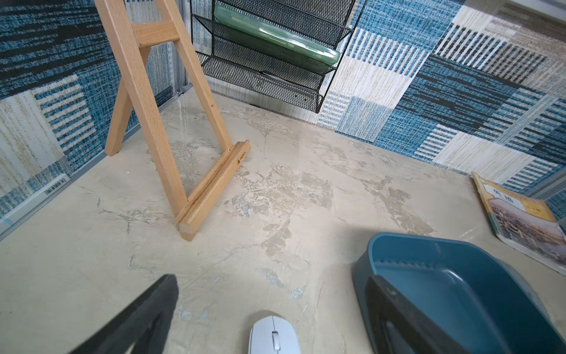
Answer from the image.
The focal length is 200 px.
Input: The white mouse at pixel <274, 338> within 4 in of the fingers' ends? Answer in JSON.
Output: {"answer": false}
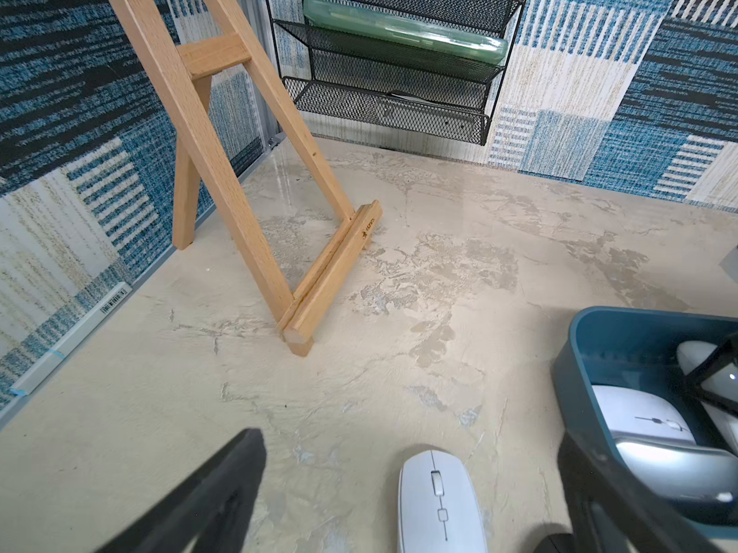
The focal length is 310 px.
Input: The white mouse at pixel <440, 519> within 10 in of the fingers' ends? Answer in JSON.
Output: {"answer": true}
